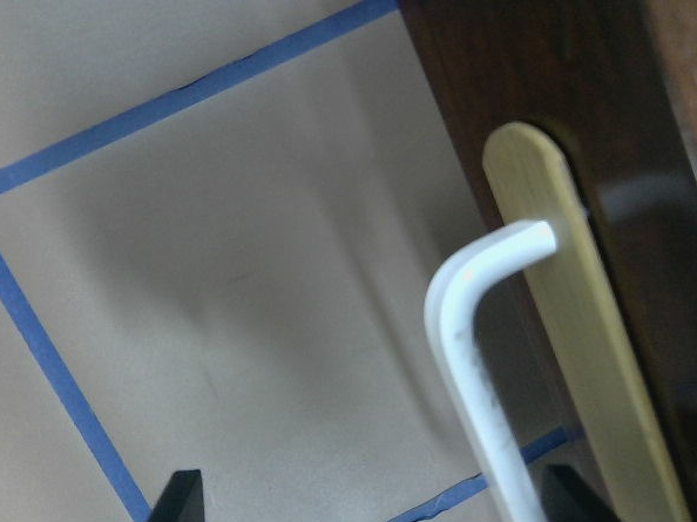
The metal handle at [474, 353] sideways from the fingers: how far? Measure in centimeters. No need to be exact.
right by 2 cm
